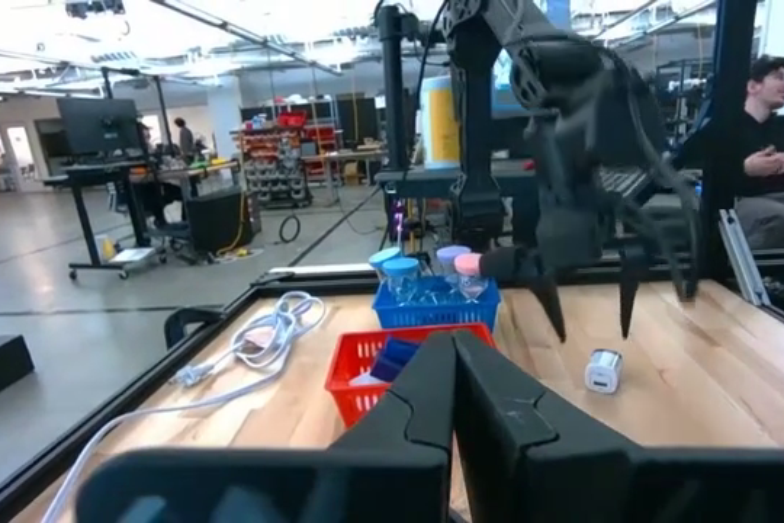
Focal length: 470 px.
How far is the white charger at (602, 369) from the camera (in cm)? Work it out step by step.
Actual span: about 4.0 cm
Edges: (599, 392), (606, 351)
Apparent span = sqrt((606 - 599)^2 + (392 - 351)^2) = 42 px
Depth = focal length * actual span / apparent span = 470 * 4.0 / 42 = 44.8 cm
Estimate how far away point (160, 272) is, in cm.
395.0
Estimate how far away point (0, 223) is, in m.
5.022
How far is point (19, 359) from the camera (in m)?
2.369
